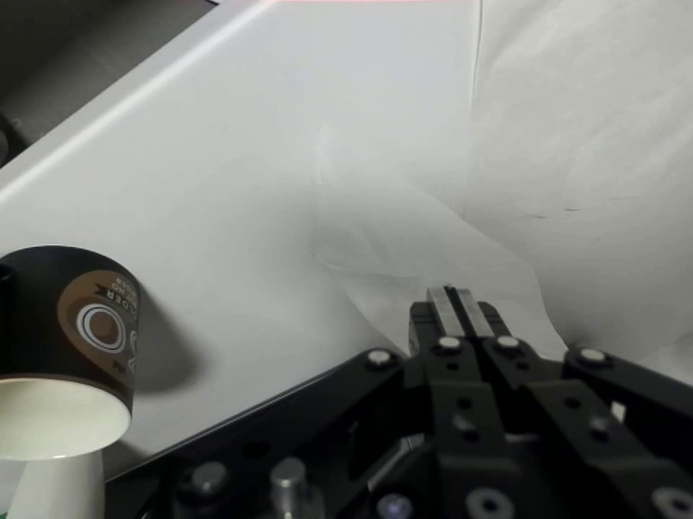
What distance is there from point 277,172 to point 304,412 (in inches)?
7.89

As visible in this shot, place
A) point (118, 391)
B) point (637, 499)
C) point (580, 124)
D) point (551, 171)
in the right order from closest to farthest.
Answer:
point (637, 499) → point (118, 391) → point (580, 124) → point (551, 171)

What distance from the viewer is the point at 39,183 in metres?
0.258

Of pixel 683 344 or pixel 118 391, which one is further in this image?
pixel 683 344

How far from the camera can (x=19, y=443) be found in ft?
0.889

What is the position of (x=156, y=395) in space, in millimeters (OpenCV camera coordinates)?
(-162, 116, 423)

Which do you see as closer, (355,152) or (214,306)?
(355,152)

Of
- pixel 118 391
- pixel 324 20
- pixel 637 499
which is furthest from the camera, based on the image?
pixel 118 391

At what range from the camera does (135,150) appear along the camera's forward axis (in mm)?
254

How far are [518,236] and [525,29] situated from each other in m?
0.160

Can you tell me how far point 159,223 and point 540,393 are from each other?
248 millimetres

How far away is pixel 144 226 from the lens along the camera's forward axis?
0.951 feet

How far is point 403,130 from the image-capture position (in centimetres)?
27.6

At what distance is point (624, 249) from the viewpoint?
40.9cm

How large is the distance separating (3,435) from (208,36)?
0.231m

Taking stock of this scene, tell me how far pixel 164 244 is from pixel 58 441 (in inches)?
4.88

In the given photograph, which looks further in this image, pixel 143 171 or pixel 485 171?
pixel 485 171

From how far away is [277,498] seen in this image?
0.081 meters

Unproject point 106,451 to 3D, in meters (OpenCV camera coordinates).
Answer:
(-0.231, 0.185, 0.479)

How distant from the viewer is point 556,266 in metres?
0.406

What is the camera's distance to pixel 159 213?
28.6 centimetres

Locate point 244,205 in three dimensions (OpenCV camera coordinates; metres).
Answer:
(-0.060, -0.032, 0.294)

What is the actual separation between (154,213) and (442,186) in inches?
6.88
